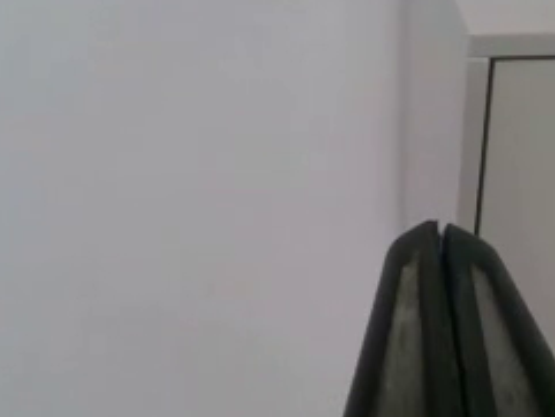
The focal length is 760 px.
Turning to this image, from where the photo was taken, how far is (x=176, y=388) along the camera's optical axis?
73.3cm

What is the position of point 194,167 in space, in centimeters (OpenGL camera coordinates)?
(-6.1, 3.0, -59.8)

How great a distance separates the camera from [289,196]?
606 mm

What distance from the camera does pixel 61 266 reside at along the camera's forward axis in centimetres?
65.5

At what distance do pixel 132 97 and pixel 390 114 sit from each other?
0.611 ft

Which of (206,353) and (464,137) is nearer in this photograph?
(464,137)

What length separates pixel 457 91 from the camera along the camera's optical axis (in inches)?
11.43

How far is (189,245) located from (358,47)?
0.710 ft

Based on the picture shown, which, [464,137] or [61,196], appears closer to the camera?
[464,137]

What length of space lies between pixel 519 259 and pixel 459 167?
5.6cm

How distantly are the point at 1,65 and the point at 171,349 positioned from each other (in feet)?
0.93

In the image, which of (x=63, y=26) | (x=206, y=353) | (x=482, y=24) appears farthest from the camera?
(x=206, y=353)

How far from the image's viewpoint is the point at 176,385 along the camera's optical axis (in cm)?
73.1

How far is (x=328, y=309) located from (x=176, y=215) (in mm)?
157

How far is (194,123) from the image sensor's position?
1.894ft

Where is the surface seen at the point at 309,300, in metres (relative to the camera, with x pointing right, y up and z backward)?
(0.029, -0.082, -0.664)

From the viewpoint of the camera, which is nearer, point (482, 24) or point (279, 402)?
point (482, 24)

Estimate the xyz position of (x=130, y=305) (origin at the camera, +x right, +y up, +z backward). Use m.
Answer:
(-0.127, -0.086, -0.677)

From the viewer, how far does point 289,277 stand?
65.0cm

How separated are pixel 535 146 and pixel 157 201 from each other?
0.38 meters

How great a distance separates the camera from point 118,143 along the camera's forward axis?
1.937 feet

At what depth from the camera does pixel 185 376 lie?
722 mm

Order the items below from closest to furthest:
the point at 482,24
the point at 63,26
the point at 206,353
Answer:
1. the point at 482,24
2. the point at 63,26
3. the point at 206,353
